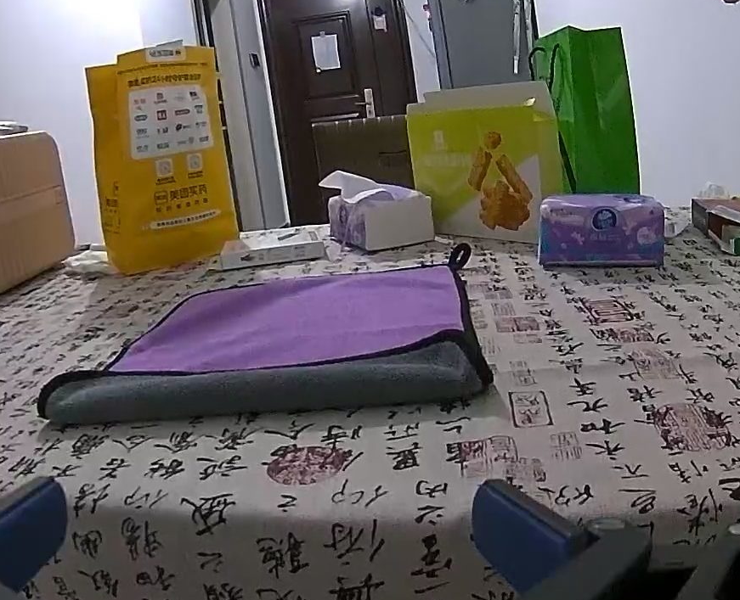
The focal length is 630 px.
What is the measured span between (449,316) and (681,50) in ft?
3.778

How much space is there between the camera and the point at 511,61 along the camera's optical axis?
3.174 metres

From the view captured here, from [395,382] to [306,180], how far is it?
4.901 metres

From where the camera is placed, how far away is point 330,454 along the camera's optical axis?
328 mm

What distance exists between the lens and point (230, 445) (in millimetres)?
344

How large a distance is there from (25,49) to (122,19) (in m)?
0.619

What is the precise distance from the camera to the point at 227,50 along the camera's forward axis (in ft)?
14.066

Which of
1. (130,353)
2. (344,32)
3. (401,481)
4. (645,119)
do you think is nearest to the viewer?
(401,481)

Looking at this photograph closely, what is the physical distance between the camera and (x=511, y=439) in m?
0.325

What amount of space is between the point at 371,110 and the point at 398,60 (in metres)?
0.471

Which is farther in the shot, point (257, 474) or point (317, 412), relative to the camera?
point (317, 412)

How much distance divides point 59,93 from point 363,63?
103.70 inches

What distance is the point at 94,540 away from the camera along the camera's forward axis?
287mm

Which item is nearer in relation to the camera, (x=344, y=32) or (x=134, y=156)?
(x=134, y=156)

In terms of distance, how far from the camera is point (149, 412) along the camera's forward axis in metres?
0.380

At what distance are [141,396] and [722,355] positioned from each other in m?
0.394

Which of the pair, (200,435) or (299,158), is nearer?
(200,435)

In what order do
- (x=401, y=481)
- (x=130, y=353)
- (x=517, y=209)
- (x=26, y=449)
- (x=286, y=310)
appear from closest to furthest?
(x=401, y=481) < (x=26, y=449) < (x=130, y=353) < (x=286, y=310) < (x=517, y=209)

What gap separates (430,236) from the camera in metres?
0.822

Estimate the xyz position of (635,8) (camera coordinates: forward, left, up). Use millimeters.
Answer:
(1491, -750, 791)

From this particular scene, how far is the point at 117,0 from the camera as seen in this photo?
2.803 meters

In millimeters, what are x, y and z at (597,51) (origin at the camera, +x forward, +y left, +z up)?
(727, -298, 315)

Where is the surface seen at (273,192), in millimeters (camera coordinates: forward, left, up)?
(4989, 756, 869)
